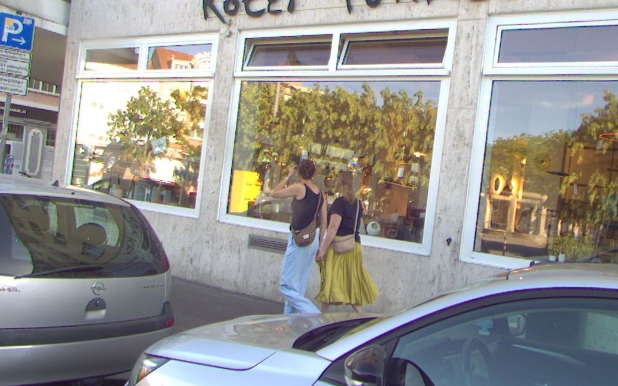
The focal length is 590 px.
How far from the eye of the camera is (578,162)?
729 inches

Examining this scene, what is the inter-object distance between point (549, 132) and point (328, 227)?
691 cm

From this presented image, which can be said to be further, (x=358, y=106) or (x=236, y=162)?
(x=358, y=106)

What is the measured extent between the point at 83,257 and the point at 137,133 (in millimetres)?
8231

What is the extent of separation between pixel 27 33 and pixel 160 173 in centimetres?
257

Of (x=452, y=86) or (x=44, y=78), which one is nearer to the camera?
(x=452, y=86)

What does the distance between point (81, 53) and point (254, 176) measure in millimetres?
4064

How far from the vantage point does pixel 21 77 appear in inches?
313

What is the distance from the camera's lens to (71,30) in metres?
10.6

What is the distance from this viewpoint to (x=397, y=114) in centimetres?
1230

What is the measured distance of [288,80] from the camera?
7.86 m

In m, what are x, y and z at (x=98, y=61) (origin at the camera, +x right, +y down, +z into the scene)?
(-3.67, -2.22, 10.79)

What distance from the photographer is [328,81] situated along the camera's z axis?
7494 millimetres

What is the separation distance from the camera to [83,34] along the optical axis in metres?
10.4

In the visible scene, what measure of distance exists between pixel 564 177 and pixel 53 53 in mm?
10413

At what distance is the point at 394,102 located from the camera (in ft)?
39.8

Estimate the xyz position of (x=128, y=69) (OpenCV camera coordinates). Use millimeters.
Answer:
(-3331, -2200, 11363)

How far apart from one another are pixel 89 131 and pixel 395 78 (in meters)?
6.16

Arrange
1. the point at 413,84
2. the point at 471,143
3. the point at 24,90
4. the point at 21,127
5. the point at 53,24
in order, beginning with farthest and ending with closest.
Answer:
1. the point at 21,127
2. the point at 53,24
3. the point at 24,90
4. the point at 413,84
5. the point at 471,143

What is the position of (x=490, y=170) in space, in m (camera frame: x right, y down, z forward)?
(2.02, -0.24, 6.40)

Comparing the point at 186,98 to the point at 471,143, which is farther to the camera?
the point at 186,98

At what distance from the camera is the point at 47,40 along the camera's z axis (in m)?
11.3

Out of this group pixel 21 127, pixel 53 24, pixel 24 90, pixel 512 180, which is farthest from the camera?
pixel 21 127
